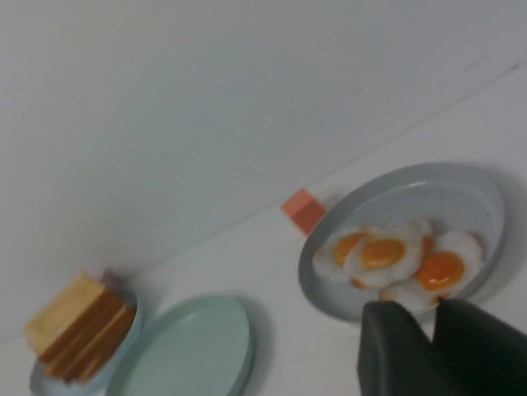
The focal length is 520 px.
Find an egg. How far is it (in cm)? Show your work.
Position in the image: (384, 254)
Edge pixels: (346, 272), (432, 237)
Size in the image = sqrt((432 - 346)**2 + (272 - 237)**2) = 93 px
Physical size ~ 7.9 cm
Distance from the camera = focal length * physical size / size in the image = 520 * 7.9 / 93 = 44.2 cm
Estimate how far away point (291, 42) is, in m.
0.538
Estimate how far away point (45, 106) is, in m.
0.620
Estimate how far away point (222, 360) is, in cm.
49.7
